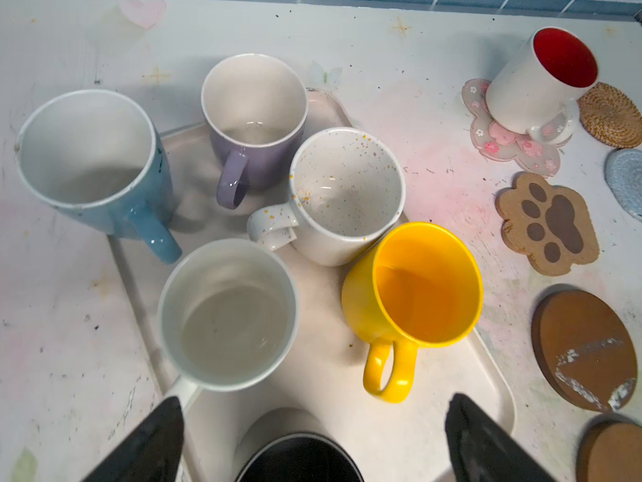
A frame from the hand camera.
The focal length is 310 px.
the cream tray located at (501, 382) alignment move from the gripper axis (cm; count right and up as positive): 17.5, -17.3
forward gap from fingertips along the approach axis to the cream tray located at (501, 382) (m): 0.137
